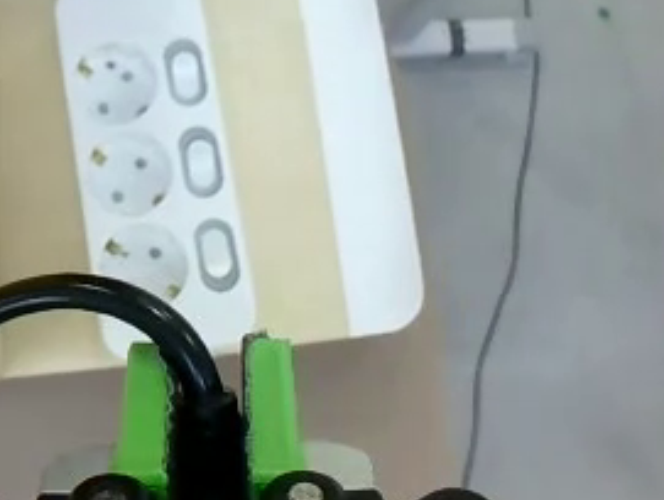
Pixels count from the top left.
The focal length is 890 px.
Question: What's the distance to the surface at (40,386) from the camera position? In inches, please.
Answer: 17.8 inches

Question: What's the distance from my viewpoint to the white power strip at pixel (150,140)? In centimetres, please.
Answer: 38.4 centimetres

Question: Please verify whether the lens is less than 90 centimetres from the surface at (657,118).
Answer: no

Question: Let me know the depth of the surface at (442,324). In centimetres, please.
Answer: 144.4 centimetres

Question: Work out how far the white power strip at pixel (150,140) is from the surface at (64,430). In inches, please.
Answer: 6.8 inches

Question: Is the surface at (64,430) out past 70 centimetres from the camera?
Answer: no

